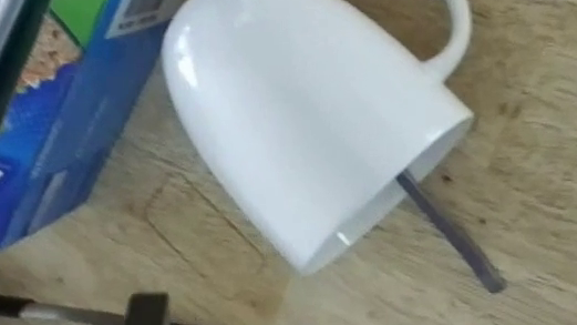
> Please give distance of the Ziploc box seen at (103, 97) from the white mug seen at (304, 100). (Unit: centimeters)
About 13.0 centimeters.
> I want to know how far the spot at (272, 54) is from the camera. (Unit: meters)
About 0.314 meters.
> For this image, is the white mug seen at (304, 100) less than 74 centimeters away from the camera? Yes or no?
Yes.
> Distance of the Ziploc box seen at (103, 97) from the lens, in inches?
About 15.6 inches.
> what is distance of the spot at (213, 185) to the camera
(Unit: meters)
About 0.434 meters.
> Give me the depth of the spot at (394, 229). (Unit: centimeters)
About 39.8 centimeters.
